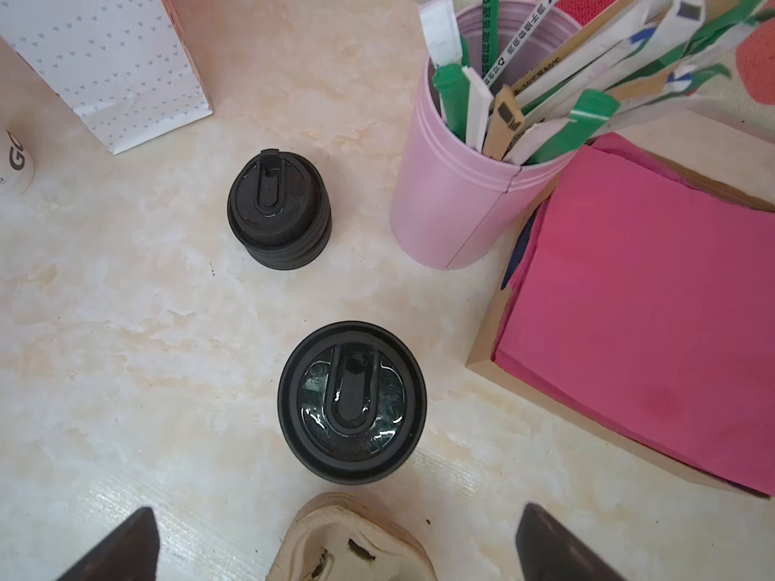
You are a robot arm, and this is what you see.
Turned upside down, would this picture show the top lid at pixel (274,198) on the gripper's right?
yes
If the gripper pushed the top lid sideways away from itself, which way would the top lid slide, left or right, from the camera's view?
left
